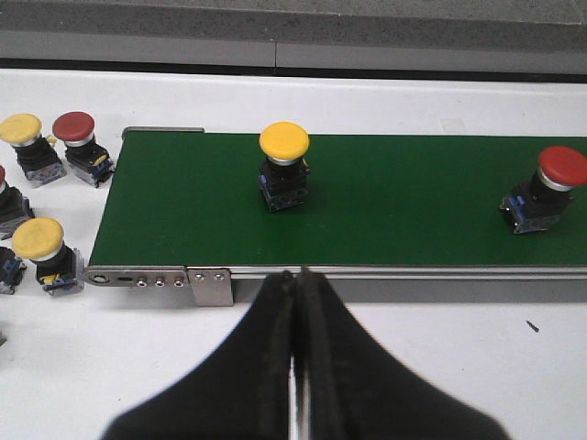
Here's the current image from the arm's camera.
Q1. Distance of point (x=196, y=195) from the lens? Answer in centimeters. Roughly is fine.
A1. 40

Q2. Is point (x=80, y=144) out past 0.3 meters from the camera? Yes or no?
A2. Yes

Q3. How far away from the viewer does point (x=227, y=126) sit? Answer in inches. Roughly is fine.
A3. 21

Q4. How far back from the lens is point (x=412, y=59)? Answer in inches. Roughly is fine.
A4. 23

